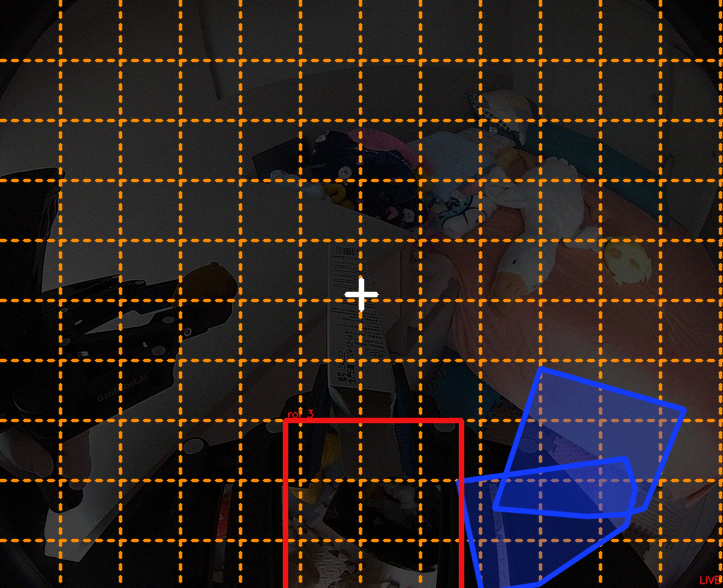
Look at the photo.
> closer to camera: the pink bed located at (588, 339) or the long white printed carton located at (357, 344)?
The long white printed carton
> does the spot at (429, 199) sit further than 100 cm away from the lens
No
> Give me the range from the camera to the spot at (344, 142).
62.2 cm
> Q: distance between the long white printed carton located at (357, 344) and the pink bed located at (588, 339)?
71.5 cm
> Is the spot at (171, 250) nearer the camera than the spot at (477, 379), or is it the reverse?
The spot at (171, 250)
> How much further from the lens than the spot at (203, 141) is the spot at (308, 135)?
20.8 cm
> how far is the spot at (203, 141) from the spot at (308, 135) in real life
31.6 cm
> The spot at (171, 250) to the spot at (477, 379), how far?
104.5 cm
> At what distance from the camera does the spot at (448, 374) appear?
100.3 cm
